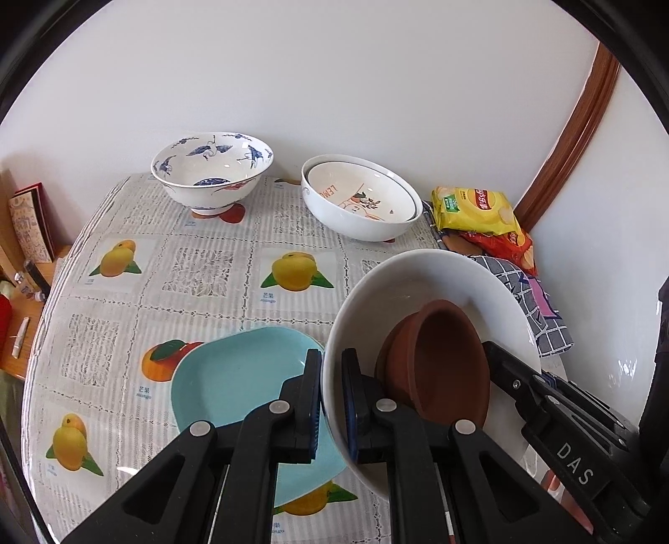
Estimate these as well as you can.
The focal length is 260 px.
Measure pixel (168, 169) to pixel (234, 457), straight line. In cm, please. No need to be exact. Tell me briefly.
The distance is about 40 cm.
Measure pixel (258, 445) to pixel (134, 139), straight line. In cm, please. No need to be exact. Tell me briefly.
The distance is about 54 cm.
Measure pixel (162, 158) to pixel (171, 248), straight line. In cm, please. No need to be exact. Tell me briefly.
The distance is about 15 cm.
